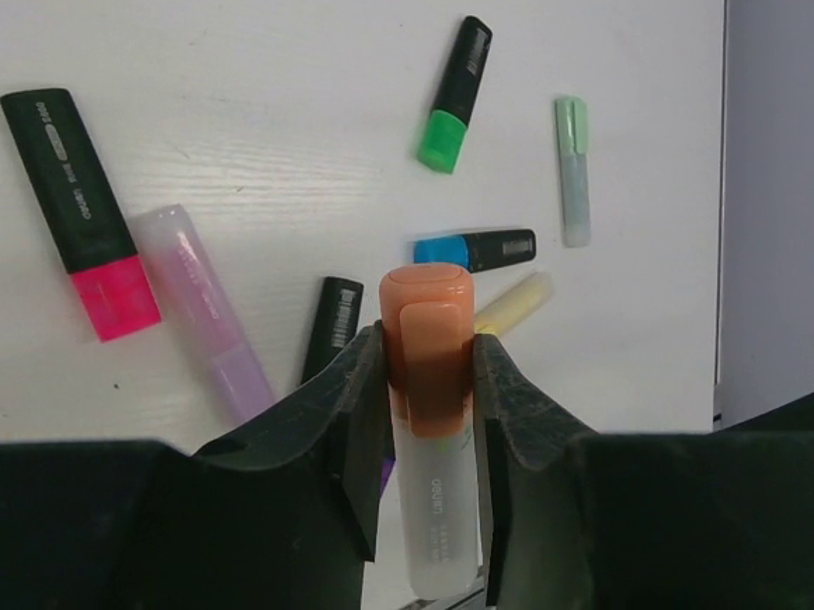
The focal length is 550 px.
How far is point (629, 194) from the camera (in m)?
0.500
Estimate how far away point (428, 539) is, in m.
0.169
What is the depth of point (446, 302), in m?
0.134
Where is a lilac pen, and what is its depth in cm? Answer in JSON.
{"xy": [170, 246], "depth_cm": 24.9}
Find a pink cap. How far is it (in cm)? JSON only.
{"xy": [114, 290], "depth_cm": 23.2}
